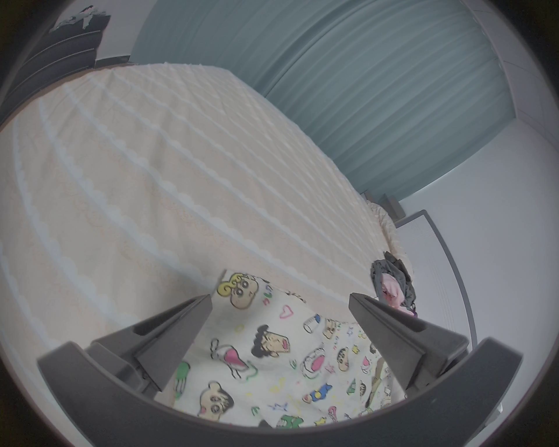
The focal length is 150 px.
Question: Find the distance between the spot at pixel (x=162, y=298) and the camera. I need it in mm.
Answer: approx. 117 millimeters

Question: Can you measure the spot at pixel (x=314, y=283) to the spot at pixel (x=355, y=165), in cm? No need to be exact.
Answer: approx. 137 centimeters

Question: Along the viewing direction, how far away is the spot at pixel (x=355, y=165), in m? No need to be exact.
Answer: approx. 1.28 meters

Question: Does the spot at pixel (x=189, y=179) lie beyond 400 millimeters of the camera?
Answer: no

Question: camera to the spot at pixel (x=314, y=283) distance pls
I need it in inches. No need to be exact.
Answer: approx. 11 inches

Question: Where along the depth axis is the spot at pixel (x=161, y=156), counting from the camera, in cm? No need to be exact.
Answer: approx. 18 centimeters

